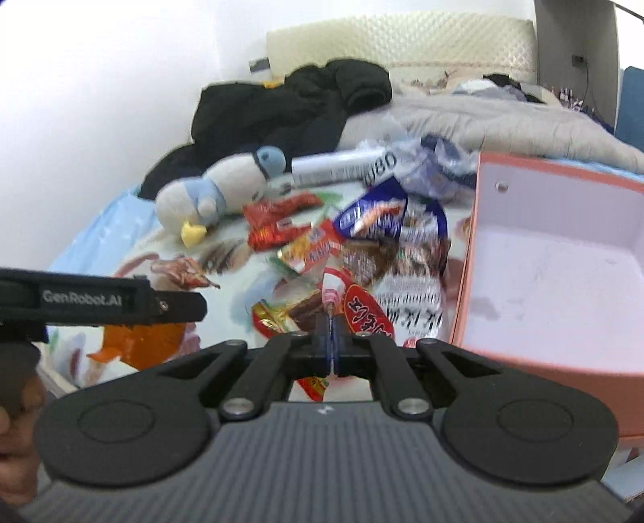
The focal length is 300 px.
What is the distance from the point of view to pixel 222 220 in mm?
558

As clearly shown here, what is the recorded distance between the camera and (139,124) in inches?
50.65

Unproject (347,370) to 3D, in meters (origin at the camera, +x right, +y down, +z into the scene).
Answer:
(0.007, 0.040, 0.093)

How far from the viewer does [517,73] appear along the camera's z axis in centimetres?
134.8

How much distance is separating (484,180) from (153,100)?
5.703 ft

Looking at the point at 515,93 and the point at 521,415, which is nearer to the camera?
the point at 521,415

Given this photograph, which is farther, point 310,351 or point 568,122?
point 568,122

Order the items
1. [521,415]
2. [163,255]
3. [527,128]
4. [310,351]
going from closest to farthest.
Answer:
[521,415] < [310,351] < [163,255] < [527,128]

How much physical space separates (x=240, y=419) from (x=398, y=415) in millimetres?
33

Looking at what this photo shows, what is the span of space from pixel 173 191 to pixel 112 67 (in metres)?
1.29

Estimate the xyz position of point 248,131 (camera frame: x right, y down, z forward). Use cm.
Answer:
(-19.6, -29.2, 68.5)

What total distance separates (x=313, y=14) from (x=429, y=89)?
3.142 ft

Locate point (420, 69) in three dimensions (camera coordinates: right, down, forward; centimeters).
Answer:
(58.1, -111.2, 154.5)

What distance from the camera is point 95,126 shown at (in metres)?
1.01

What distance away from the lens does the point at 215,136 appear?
698 millimetres

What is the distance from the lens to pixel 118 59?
3.348ft

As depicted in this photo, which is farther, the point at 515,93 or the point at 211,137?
the point at 515,93

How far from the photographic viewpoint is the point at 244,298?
1.212 feet

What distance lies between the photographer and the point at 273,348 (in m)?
0.09

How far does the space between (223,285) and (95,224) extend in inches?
23.62

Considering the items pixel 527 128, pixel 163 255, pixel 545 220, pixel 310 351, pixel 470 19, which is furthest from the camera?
pixel 470 19

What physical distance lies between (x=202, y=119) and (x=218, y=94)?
82 mm

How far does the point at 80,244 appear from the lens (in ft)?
1.93
